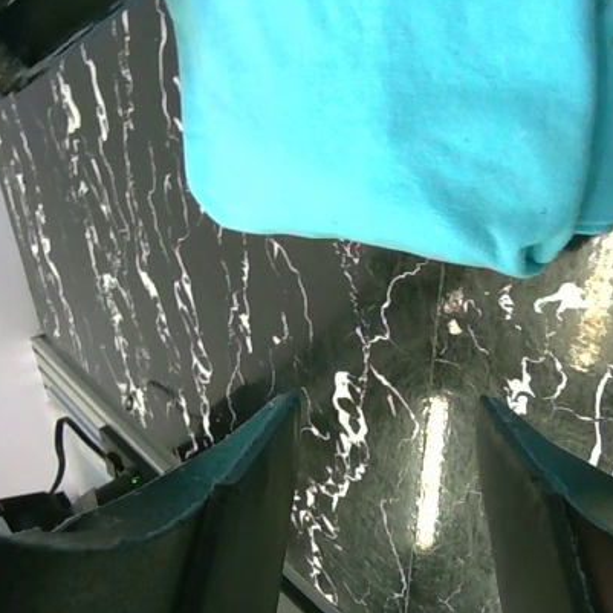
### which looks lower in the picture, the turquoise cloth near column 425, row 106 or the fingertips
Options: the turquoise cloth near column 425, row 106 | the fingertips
the fingertips

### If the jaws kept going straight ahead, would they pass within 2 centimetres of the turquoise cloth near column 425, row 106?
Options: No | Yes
No

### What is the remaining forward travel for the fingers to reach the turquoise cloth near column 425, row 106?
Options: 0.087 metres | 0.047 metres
0.087 metres

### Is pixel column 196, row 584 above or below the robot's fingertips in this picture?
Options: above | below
below

